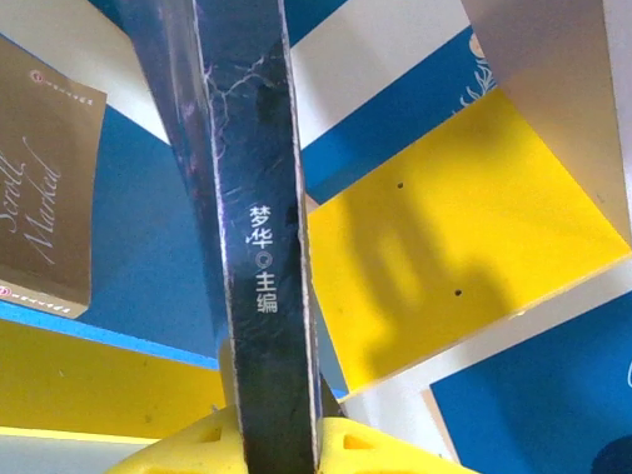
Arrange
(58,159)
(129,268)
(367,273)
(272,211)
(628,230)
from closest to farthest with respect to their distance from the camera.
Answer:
(272,211) → (58,159) → (129,268) → (628,230) → (367,273)

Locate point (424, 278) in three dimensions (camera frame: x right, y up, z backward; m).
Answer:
(0.096, -0.037, -0.444)

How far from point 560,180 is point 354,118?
1.005 feet

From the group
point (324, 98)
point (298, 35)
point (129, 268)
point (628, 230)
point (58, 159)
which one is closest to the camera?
point (58, 159)

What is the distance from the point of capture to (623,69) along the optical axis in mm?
204

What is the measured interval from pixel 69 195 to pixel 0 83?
6.6 centimetres

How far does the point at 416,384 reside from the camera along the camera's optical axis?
0.734 m

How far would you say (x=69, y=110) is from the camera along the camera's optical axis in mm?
273

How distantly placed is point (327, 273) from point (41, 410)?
0.281 m

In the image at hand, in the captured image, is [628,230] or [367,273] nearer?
[628,230]

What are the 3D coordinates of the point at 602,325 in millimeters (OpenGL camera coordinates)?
(363, -113, -641)

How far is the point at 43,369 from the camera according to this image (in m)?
0.344

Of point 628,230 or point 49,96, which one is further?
point 628,230

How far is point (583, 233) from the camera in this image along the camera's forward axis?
384mm

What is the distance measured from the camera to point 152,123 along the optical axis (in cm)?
58.3

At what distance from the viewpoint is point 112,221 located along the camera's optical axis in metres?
0.295

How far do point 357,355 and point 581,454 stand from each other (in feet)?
1.114

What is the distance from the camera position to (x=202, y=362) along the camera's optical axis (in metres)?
0.302

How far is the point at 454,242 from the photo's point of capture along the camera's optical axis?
0.440 metres

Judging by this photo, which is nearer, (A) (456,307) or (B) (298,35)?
(A) (456,307)

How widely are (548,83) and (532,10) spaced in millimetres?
63

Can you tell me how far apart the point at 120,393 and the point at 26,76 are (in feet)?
0.834

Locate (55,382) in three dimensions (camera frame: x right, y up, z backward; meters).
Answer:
(-0.193, -0.107, -0.347)
